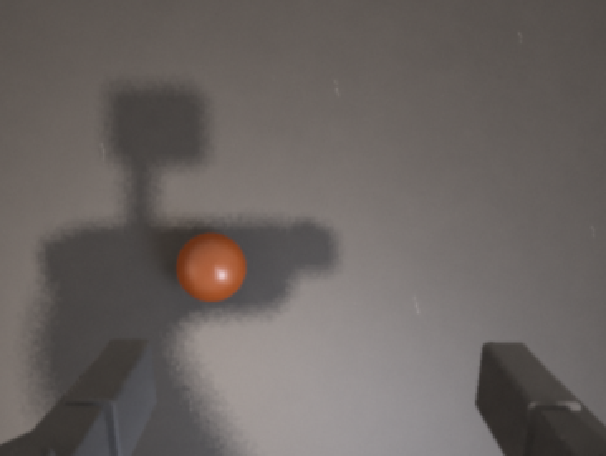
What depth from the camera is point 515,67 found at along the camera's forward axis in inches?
16.09

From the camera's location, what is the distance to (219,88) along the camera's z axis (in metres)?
0.343

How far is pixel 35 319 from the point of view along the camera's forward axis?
0.964 feet

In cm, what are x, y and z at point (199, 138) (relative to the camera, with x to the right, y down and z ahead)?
(-7.1, -6.1, 33.4)

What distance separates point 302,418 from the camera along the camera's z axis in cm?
32.6

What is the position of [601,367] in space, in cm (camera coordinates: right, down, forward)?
(23.8, 11.1, 39.1)

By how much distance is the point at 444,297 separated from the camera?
1.196 feet

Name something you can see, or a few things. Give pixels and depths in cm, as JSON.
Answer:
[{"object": "ball", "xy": [211, 267], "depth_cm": 28.2}]

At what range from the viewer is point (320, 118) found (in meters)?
0.359

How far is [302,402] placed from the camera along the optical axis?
1.075ft

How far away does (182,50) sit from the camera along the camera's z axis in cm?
34.0
